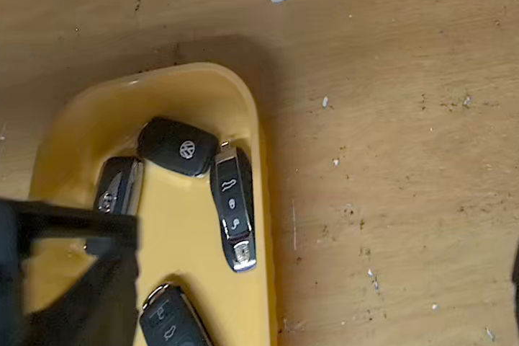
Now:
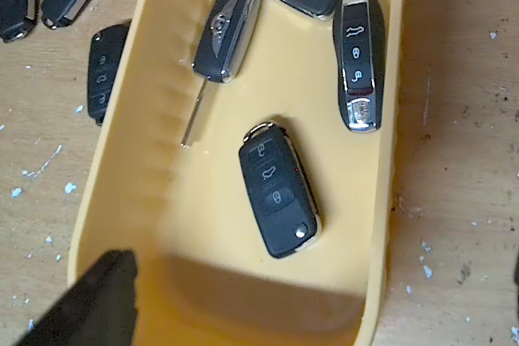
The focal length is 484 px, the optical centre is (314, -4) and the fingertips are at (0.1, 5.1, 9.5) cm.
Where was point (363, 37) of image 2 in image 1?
[236, 187]
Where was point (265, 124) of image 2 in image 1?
[161, 286]
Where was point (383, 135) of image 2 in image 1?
[261, 269]
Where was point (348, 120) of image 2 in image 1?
[233, 263]
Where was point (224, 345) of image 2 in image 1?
out of view
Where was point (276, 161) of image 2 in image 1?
[175, 319]
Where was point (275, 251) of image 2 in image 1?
out of view
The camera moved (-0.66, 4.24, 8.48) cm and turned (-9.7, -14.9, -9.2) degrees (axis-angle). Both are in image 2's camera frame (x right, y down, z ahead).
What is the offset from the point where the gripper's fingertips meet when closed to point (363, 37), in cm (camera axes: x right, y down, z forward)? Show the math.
Match in image 1: (236, 187)
Lens distortion: small, but non-square pixels can throw off triangulation
Estimated depth ≈ 28.7 cm
Right of the camera ≈ 2.9 cm
Down from the camera ≈ 2.2 cm
From the fingertips = (right, down, depth) - fingertips = (2.9, 2.2, 28.7) - (0.1, 5.1, 9.5) = (2.8, -2.9, 19.2) cm
Between the fingers? no
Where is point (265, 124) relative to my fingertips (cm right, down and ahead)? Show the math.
Match in image 1: (161, 286)
Lens distortion: small, but non-square pixels can throw off triangulation
Estimated depth ≈ 29.8 cm
Right of the camera ≈ -3.0 cm
Down from the camera ≈ 7.3 cm
From the fingertips = (right, down, depth) - fingertips = (-3.0, 7.3, 29.8) - (0.1, 5.1, 9.5) = (-3.1, 2.2, 20.3) cm
Between the fingers? no
